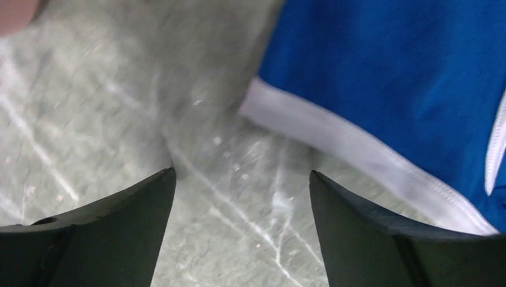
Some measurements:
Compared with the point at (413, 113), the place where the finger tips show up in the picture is lower.
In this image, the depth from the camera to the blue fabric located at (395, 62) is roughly 11.6 centimetres.
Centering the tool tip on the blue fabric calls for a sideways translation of 7.1 centimetres right.
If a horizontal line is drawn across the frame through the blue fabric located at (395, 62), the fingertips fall below it.
